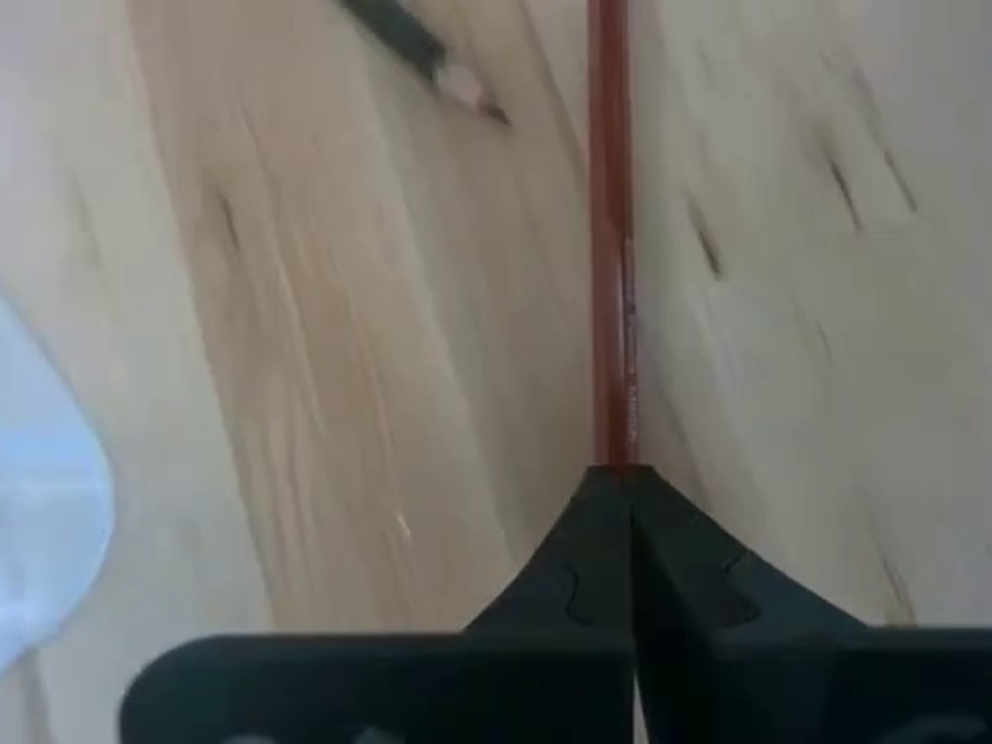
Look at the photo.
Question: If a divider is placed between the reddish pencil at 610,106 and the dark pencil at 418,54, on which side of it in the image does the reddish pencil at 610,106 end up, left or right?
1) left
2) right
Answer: 2

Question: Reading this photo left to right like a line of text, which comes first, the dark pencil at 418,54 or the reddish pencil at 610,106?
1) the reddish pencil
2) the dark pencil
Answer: 2

